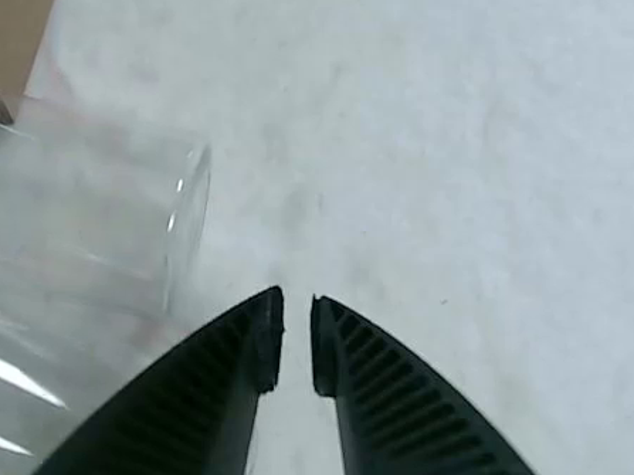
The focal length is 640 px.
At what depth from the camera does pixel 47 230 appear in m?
0.163

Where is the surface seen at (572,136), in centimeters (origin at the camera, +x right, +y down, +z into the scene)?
(7.9, -3.1, 19.6)

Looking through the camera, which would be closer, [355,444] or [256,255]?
[355,444]

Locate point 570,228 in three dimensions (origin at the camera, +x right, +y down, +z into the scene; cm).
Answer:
(7.4, -0.2, 18.5)

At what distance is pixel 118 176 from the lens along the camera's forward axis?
0.171m

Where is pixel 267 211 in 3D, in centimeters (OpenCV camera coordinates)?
(-1.3, -0.7, 17.4)

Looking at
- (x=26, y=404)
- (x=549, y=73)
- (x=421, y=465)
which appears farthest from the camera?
(x=549, y=73)

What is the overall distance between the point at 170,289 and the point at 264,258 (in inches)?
0.99

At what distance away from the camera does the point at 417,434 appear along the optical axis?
0.094 meters

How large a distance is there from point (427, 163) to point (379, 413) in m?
0.102

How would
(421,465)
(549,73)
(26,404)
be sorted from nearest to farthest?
(421,465) → (26,404) → (549,73)

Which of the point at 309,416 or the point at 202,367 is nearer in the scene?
the point at 202,367

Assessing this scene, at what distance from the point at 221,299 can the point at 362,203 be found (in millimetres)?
47

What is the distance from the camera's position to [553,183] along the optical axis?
0.622 feet

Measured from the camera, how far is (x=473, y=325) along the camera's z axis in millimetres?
171

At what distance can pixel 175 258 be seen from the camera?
165 millimetres

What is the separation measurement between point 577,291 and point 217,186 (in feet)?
0.342

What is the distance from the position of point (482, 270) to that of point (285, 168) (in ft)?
0.203

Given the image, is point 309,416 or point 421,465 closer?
point 421,465

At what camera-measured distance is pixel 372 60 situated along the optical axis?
19.6cm

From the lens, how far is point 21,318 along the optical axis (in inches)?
6.08

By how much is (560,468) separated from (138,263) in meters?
0.119

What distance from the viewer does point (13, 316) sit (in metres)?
0.154
